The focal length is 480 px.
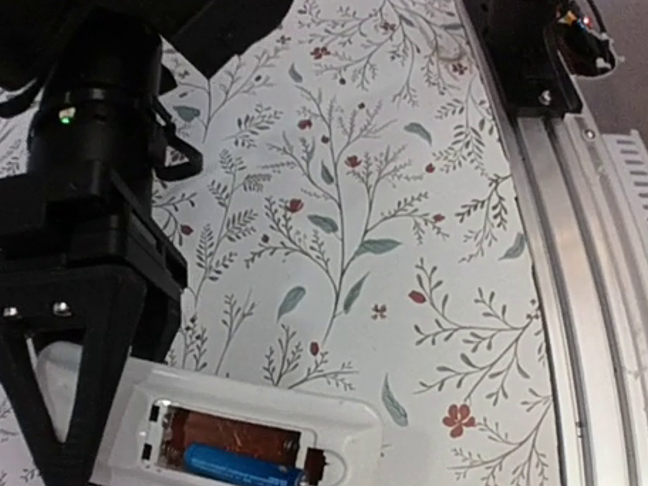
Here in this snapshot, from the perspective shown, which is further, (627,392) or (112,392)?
(627,392)

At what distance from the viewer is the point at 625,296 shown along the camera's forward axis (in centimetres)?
27.5

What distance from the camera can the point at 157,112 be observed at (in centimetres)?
19.9

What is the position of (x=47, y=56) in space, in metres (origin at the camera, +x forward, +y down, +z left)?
(0.159, -0.074, 0.107)

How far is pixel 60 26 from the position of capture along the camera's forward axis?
15.6 cm

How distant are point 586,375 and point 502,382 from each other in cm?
5.4

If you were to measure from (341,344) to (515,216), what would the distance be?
0.487 feet

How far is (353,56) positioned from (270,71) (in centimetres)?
7.7

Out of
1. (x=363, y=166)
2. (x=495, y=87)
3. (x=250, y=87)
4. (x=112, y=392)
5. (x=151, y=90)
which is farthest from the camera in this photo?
(x=250, y=87)

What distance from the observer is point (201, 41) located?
18.0cm

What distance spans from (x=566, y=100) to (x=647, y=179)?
0.09m

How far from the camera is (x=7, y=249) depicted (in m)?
0.14

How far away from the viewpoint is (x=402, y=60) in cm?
41.7

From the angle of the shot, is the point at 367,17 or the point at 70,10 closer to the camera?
the point at 70,10

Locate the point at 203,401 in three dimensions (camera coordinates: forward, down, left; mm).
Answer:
(151, 52, 40)

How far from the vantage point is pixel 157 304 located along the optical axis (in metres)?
0.18

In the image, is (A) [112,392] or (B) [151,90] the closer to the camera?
(A) [112,392]

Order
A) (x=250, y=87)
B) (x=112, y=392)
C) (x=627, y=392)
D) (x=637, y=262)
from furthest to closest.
1. (x=250, y=87)
2. (x=637, y=262)
3. (x=627, y=392)
4. (x=112, y=392)

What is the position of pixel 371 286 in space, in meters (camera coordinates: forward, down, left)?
(0.302, 0.027, -0.030)

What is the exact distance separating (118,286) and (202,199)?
21.9cm

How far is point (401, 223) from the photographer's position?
324 millimetres

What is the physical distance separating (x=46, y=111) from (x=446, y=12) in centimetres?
41.7

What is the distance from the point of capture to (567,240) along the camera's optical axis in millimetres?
302
